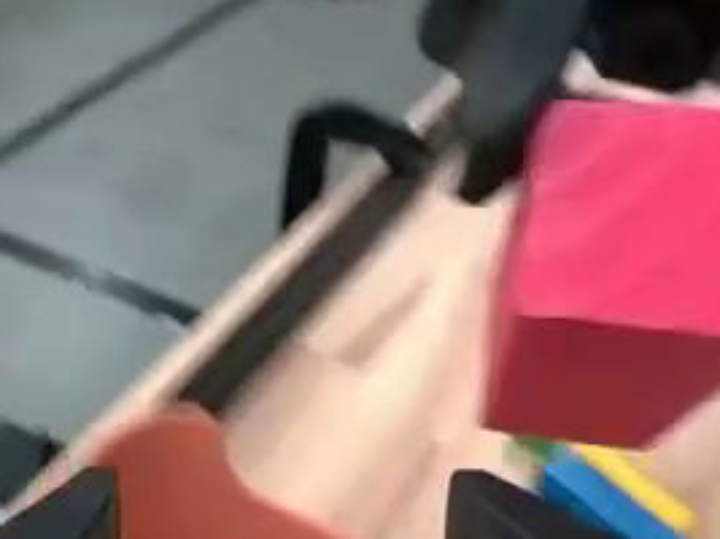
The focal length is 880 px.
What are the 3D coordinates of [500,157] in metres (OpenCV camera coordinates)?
(0.018, -0.014, 0.122)

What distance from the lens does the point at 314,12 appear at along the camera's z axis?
3174 millimetres

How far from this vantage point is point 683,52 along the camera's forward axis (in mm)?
193

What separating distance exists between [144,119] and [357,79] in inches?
27.34

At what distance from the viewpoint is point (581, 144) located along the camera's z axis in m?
0.12

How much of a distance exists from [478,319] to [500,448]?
0.10 metres

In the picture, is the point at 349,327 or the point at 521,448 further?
the point at 349,327

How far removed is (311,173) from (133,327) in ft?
3.92

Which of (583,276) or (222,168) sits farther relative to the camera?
(222,168)

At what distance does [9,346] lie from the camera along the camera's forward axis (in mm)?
1649

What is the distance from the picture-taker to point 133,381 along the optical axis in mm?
1621

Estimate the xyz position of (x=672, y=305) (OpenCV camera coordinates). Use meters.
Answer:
(0.036, 0.005, 0.109)

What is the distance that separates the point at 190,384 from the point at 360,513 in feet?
0.34

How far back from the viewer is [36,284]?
1.81 m

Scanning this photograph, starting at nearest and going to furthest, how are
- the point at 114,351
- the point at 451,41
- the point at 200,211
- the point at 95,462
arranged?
the point at 451,41, the point at 95,462, the point at 114,351, the point at 200,211

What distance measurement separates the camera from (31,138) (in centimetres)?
230.5

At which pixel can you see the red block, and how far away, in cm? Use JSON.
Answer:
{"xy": [643, 268], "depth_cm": 11.1}

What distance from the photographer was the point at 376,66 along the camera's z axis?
2.87 meters
